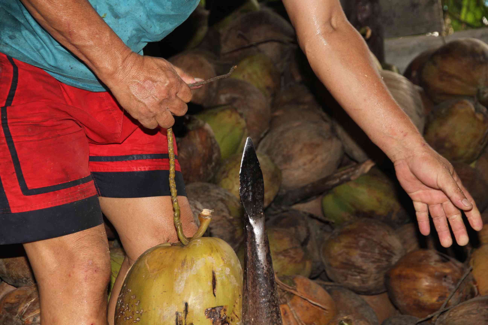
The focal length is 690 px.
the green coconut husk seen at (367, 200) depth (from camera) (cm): 180.9
